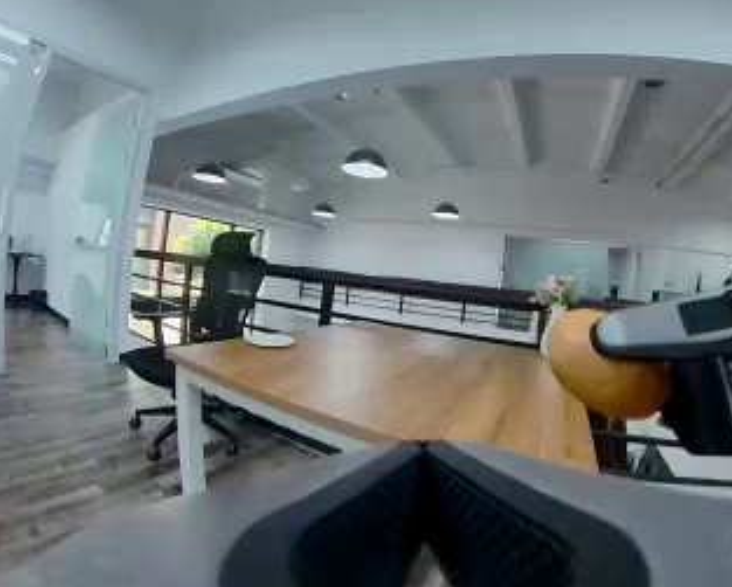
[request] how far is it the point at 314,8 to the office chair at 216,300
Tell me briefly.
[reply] About 205 cm apart.
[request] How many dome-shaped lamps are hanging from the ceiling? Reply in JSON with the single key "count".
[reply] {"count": 4}
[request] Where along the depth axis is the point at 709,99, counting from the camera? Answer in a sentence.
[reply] The camera is 268 cm from the point at 709,99.
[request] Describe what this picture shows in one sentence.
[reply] A gripper's wide-angle camera looks across a wooden table in a bright office, with a white plate on the table, a black office chair beside it, and a rounded orange-brown object held by another gripper on the right.
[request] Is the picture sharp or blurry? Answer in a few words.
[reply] Somewhat soft and blurry
